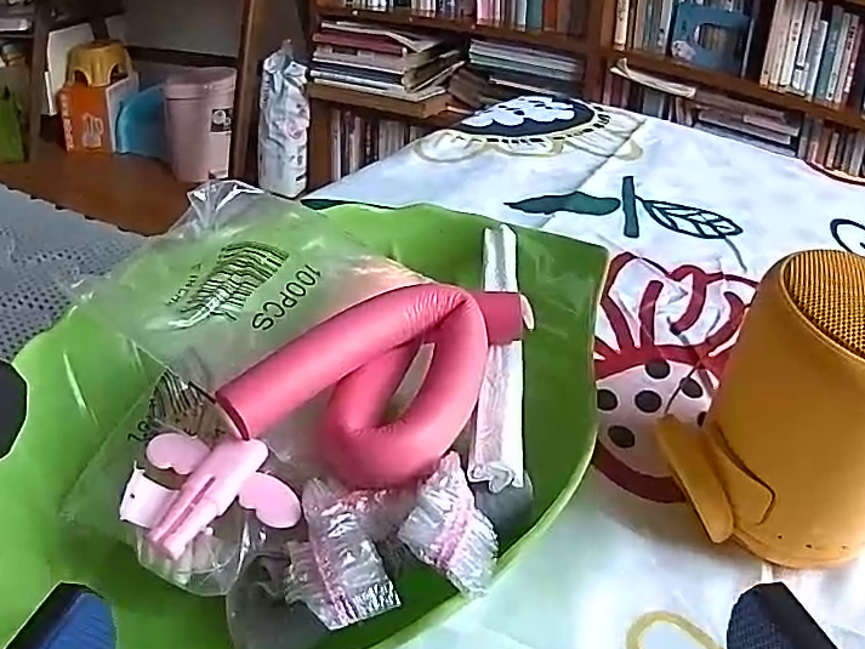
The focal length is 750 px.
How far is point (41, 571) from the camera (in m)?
0.18
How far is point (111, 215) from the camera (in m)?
2.03
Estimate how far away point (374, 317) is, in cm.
19.6
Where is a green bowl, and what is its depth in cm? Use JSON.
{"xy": [6, 544], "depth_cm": 18.1}
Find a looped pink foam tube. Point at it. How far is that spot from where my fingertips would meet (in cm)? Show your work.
Where the fingertips would meet: at (433, 577), depth ≈ 12.9 cm
Looped pink foam tube: at (363, 346), depth ≈ 19.3 cm
Forward = object depth - fingertip depth = 19.3 - 12.9 = 6.4 cm
Right of the fingertips ≈ -1.8 cm
Down from the fingertips ≈ -4.3 cm
Straight-line distance = sqrt(forward^2 + right^2 + down^2) = sqrt(6.4^2 + (-1.8)^2 + (-4.3)^2) = 7.9 cm
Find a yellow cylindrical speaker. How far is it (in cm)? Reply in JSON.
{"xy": [842, 385], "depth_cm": 16.8}
